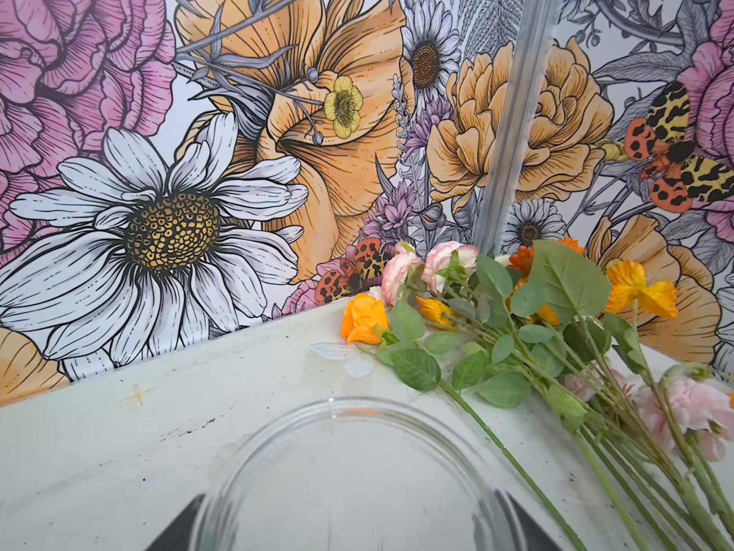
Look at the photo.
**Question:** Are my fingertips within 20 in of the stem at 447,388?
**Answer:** yep

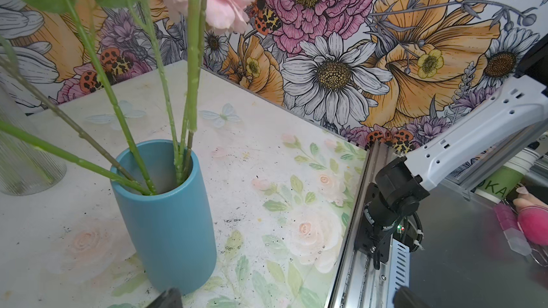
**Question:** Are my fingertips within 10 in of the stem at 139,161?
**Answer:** yep

